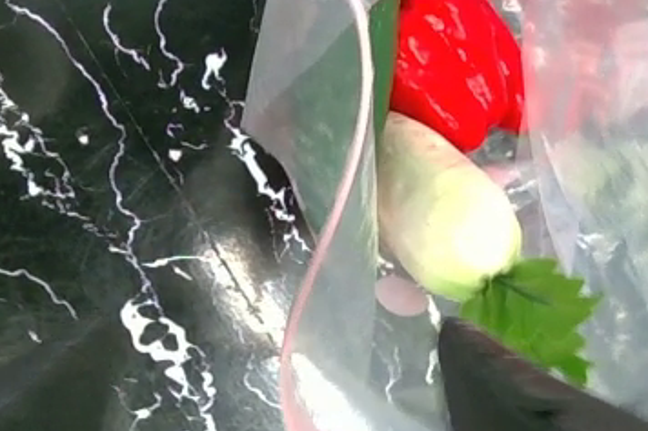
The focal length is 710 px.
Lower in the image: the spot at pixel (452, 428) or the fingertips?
the spot at pixel (452, 428)
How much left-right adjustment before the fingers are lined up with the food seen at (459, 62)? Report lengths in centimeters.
right 8.9
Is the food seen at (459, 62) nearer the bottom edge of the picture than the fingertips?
no
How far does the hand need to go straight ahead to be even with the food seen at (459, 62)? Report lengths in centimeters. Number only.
22.3
